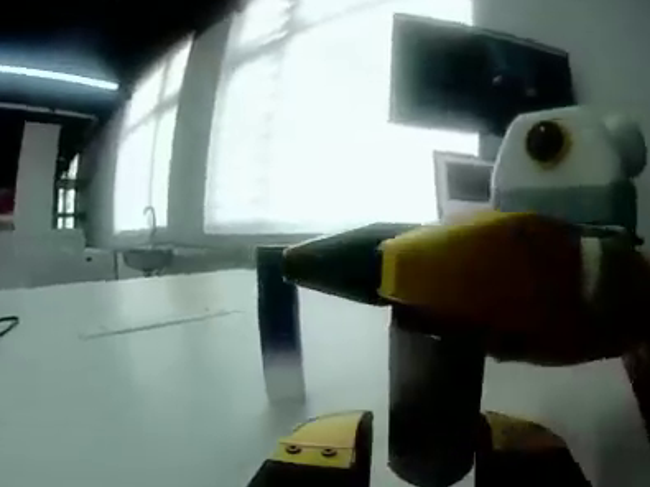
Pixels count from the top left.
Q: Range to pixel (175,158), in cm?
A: Estimated at 253.0 cm.
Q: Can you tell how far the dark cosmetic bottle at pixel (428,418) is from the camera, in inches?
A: Close to 3.3 in.
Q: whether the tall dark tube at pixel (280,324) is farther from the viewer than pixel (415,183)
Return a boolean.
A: False
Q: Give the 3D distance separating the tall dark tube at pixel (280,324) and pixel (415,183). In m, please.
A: ~1.142 m
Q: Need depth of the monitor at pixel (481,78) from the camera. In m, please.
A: Somewhere near 0.870 m.
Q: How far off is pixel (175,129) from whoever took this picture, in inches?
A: Close to 101.0 in.
